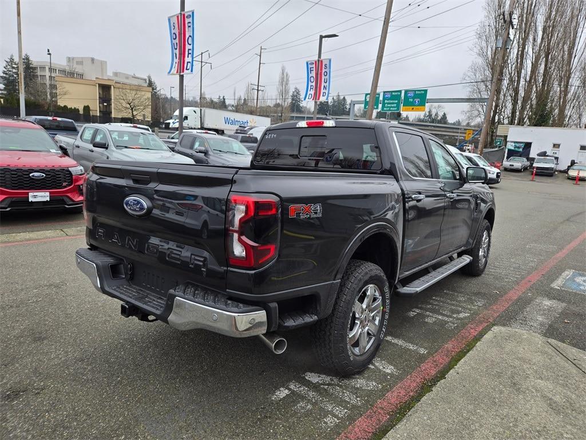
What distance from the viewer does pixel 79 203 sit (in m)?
6.99

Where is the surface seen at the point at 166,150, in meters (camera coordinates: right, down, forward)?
(-3.54, -1.95, 10.72)

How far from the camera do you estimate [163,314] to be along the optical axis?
231cm

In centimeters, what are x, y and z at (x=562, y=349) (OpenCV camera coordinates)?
(238, 114, 338)

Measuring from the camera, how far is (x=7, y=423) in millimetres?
2223

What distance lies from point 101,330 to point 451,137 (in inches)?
3093

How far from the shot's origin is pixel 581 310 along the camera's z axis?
4410 millimetres

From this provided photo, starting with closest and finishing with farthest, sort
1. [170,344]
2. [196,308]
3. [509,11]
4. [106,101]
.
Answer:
[196,308] < [170,344] < [509,11] < [106,101]

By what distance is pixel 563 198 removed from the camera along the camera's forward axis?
17.4m

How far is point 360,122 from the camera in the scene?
3564 mm

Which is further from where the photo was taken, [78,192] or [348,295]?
[78,192]

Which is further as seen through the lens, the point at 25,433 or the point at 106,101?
the point at 106,101

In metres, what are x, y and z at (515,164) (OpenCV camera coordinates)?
(18.91, -4.70, 32.50)

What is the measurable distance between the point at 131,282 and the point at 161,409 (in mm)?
888

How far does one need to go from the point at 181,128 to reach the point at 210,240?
16.0 metres

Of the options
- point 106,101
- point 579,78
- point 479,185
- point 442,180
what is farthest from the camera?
point 106,101

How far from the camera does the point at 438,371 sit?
2.96 m

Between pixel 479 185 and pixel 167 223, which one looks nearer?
pixel 167 223

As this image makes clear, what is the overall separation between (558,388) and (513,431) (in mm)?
772

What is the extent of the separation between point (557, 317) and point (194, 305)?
159 inches

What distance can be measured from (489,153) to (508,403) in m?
36.1

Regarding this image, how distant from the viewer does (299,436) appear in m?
2.24

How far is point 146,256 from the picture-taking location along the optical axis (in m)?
2.55
